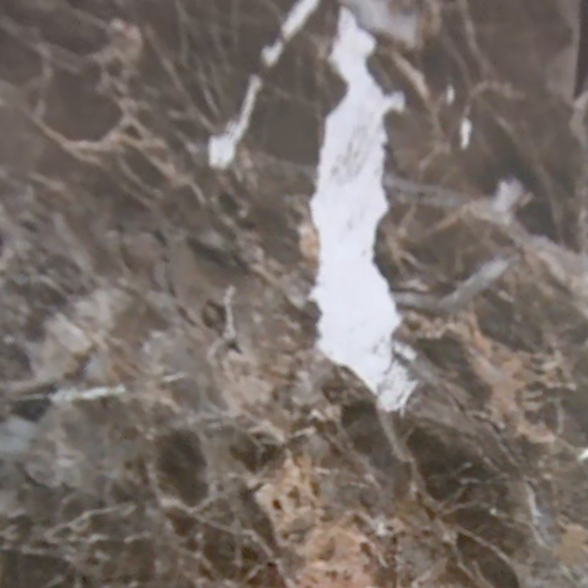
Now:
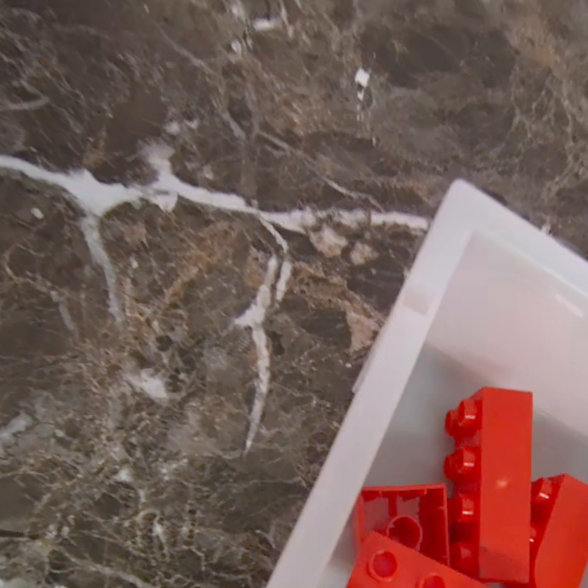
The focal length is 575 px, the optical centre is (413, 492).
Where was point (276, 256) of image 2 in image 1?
out of view
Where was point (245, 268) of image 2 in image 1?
out of view
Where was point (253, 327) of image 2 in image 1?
out of view
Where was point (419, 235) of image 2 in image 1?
out of view
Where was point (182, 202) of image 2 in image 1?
out of view
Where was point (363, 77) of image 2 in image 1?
out of view
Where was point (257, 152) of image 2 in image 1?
out of view
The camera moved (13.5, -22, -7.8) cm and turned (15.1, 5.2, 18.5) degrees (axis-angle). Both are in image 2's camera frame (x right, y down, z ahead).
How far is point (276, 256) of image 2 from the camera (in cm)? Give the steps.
Same point in image 1: out of view, so can't triangulate
Depth by eye ≈ 22.1 cm
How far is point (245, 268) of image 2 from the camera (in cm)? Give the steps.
Same point in image 1: out of view, so can't triangulate
Depth by eye ≈ 21.8 cm
